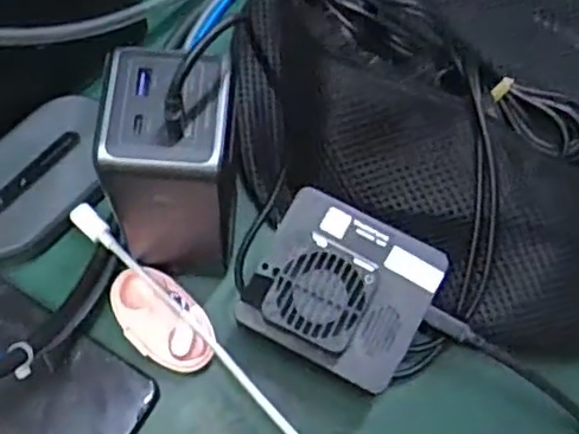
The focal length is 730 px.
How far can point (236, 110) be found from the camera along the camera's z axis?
0.40m

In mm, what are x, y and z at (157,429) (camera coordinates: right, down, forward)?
(-64, 103, 348)

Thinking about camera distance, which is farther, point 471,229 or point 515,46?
point 515,46

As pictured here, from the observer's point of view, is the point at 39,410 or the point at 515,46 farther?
the point at 515,46

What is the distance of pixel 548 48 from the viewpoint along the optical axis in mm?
433

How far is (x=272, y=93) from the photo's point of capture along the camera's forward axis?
15.65 inches

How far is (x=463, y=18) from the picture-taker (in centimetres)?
46.3

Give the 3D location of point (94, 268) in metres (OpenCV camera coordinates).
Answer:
(-0.099, 0.026, 0.367)

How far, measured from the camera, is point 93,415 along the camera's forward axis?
344 millimetres

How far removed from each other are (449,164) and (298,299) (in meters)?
0.10

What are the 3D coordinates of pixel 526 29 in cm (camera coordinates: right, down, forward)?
(13.9, -11.0, 43.7)

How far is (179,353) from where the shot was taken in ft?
1.13

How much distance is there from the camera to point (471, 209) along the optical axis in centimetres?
35.3

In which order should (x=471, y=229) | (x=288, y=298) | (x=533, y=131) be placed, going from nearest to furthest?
(x=288, y=298)
(x=471, y=229)
(x=533, y=131)

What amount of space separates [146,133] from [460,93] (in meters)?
0.17

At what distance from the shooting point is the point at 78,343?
0.35 meters

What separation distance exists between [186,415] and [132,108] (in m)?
0.16

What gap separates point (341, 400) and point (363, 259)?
0.254 ft

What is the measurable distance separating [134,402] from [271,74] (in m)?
0.19

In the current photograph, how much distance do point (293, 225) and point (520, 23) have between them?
0.20 meters

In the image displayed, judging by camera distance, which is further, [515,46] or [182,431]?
[515,46]

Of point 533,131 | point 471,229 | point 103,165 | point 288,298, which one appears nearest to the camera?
point 103,165

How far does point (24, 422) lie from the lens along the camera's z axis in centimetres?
34.3
